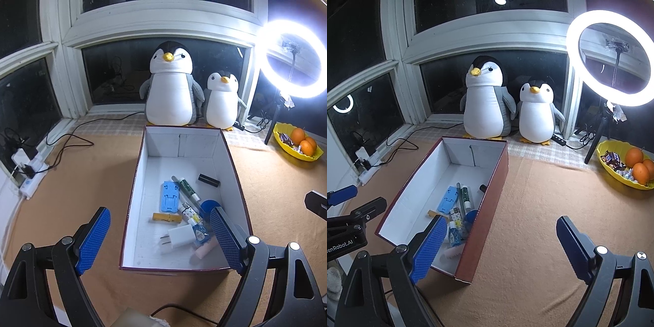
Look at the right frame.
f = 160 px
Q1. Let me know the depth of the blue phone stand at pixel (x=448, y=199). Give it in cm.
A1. ~37.6 cm

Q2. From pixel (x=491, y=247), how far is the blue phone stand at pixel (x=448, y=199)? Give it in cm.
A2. ~16.3 cm

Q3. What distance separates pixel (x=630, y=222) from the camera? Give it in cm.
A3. ~25.6 cm

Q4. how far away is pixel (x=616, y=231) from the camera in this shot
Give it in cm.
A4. ~25.4 cm

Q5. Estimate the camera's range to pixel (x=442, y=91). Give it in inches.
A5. ~26.2 in

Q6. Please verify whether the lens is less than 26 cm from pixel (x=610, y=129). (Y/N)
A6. N

